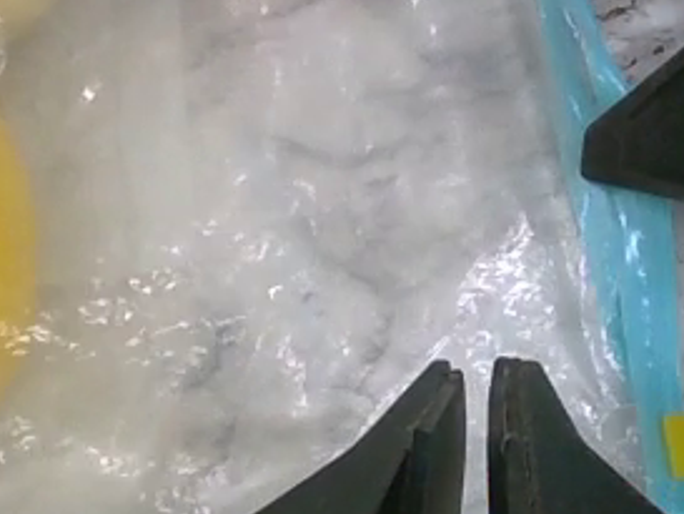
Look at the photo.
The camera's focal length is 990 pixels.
Range to pixel (367,369)? (in cm) Just the number.
=> 21.8
i need the depth for pixel (605,329)
(in cm) Just the number.
=> 22.3
How far away does pixel (296,156) sit from the point where this was shot? (in cm) Just the number.
=> 22.8
